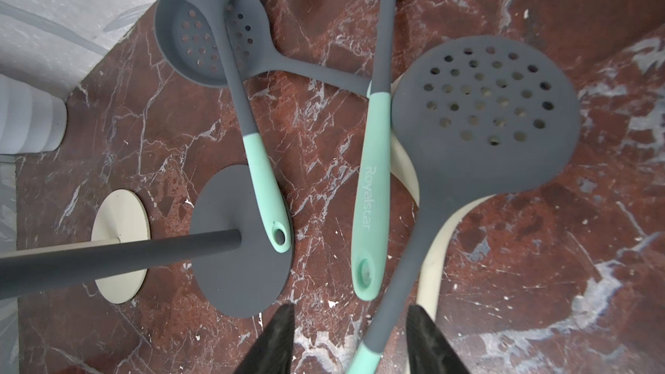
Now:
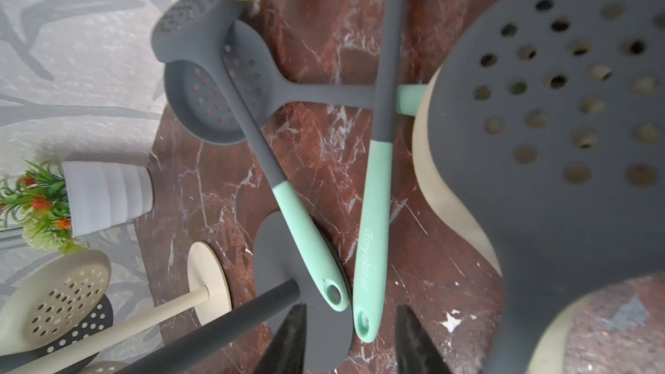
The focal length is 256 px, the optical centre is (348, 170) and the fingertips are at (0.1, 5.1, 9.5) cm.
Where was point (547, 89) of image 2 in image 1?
[461, 93]
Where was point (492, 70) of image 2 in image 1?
[436, 76]
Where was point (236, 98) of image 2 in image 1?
[228, 49]
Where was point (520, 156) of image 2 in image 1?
[442, 123]
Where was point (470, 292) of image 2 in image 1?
[391, 238]
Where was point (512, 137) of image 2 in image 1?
[440, 113]
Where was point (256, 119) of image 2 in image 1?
[241, 73]
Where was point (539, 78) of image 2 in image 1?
[459, 87]
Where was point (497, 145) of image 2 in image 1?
[431, 116]
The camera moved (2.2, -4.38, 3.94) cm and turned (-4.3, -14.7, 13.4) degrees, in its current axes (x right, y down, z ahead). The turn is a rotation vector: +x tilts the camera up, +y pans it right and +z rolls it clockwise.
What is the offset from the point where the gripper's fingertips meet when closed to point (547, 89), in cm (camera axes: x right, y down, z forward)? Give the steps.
In image 1: (461, 93)
Lens distortion: small
With the camera's turn undone = (461, 93) rotated by (4.3, 14.7, -13.4) degrees = (527, 20)
Parallax in y = 20 - 89 = -69 px
Pixels from centre = 20 - 170 = -150 px
Depth = (focal length · move down - pixels from centre · move ahead) / parallax = (256 · (-4.38) - (-150) · 3.94) / (-69) = (-1121.28 - (-591)) / (-69) = -530.28 / (-69) = 7.7 cm
Right of the camera = (x - centre x) · depth / focal length = (547 - 348) · 7.7 / 256 = 6.0 cm
Down from the camera = (y - centre y) · depth / focal length = (89 - 170) · 7.7 / 256 = -2.4 cm
Offset = (right, down, depth) - fingertips = (6.0, -2.4, 7.7) - (0.1, 5.1, 9.5) = (5.9, -7.5, -1.8) cm
Would closing now pinch that exact spot? no
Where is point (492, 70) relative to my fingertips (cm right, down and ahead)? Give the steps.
In image 1: (436, 76)
Lens distortion: small
With the camera's turn undone = (436, 76) rotated by (4.3, 14.7, -13.4) degrees = (490, 11)
Parallax in y = 11 - 70 = -59 px
Pixels from centre = 11 - 170 = -159 px
Depth = (focal length · move down - pixels from centre · move ahead) / parallax = (256 · (-4.38) - (-159) · 3.94) / (-59) = (-1121.28 - (-626.46)) / (-59) = -494.82 / (-59) = 8.4 cm
Right of the camera ≈ 4.7 cm
Down from the camera ≈ -3.0 cm
Offset = (right, down, depth) - fingertips = (4.7, -3.0, 8.4) - (0.1, 5.1, 9.5) = (4.6, -8.1, -1.1) cm
Would closing now pinch that exact spot? no
